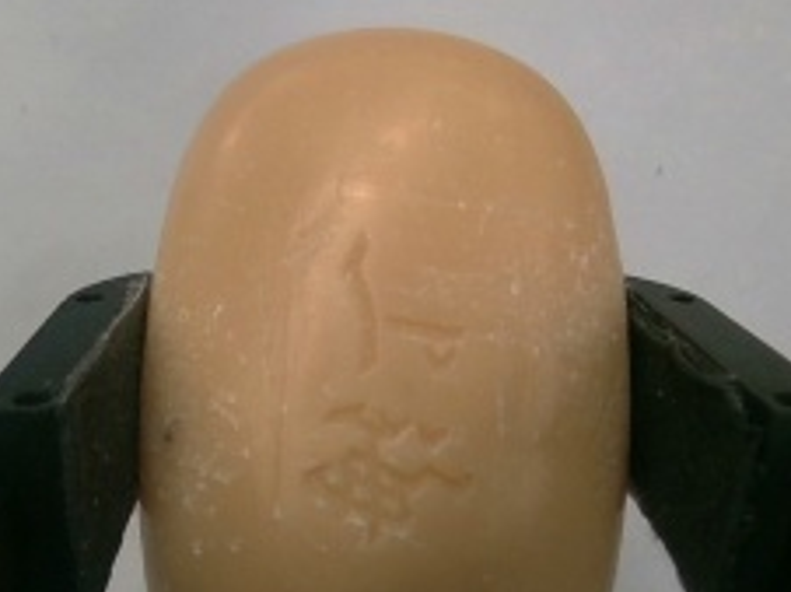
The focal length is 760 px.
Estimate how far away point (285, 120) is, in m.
0.090
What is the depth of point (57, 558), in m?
0.077
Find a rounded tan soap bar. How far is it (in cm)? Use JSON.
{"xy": [386, 355], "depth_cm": 8.1}
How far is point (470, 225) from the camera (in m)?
0.085
